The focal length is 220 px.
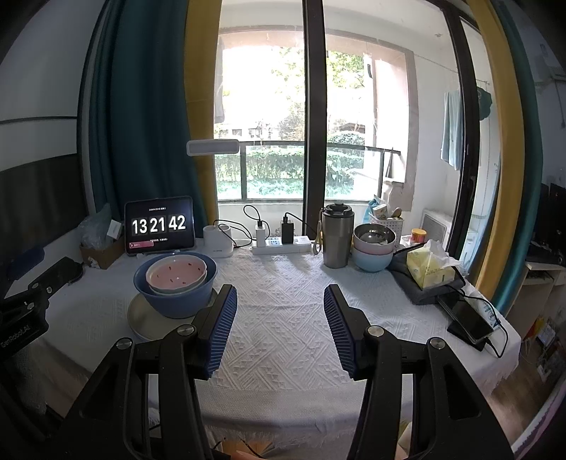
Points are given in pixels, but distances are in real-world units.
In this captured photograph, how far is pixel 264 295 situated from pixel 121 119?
2.377 feet

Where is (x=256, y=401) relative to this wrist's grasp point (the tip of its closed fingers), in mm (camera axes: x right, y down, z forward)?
(-34, 202, 105)

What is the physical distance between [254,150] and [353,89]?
130.4 centimetres

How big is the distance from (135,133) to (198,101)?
0.24 metres

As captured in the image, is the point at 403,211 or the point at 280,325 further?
the point at 403,211

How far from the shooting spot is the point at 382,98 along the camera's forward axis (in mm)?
1872

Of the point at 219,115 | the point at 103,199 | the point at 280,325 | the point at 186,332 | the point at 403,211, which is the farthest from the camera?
the point at 403,211

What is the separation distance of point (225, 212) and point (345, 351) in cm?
218.0

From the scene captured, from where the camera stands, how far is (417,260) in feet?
1.54

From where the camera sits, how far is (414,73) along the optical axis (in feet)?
5.23

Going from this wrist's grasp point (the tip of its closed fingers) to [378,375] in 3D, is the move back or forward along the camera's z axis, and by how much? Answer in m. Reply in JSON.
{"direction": "back", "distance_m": 0.076}

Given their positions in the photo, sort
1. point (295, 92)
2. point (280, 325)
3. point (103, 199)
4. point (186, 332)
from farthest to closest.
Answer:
point (295, 92)
point (103, 199)
point (280, 325)
point (186, 332)

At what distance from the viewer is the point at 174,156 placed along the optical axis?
0.60 metres

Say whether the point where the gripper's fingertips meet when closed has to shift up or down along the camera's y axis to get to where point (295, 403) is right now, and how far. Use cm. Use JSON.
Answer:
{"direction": "down", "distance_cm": 20.3}

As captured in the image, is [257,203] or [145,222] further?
[257,203]

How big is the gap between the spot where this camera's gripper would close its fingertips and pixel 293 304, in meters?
0.34

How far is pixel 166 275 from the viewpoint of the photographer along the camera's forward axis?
1.314ft

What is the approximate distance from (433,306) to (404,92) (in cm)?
240.3

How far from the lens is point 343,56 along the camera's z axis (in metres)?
1.75

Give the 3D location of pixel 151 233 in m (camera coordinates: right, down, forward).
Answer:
(-0.415, 0.009, 0.618)

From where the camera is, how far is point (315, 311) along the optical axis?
1.386 ft

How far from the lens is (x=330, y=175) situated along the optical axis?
225.1 cm

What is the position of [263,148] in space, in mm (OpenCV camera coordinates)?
(-163, -822, 2064)

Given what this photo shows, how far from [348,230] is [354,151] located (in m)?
1.94

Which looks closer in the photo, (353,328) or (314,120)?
(353,328)

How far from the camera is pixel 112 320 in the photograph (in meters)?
0.34

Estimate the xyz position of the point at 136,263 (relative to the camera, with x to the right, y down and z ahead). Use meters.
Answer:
(-0.442, 0.099, 0.559)
